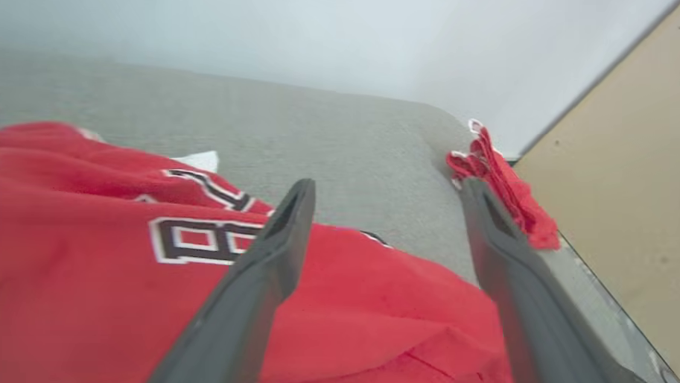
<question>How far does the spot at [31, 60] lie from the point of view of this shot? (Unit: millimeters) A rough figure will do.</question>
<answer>283 millimetres</answer>
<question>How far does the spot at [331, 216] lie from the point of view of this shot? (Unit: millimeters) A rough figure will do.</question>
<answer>299 millimetres</answer>
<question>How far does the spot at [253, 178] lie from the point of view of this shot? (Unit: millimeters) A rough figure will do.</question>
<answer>291 millimetres</answer>
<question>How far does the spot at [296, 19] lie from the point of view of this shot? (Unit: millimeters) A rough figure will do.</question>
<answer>503 millimetres</answer>
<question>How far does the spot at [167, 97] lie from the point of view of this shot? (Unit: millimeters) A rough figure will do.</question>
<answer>317 millimetres</answer>
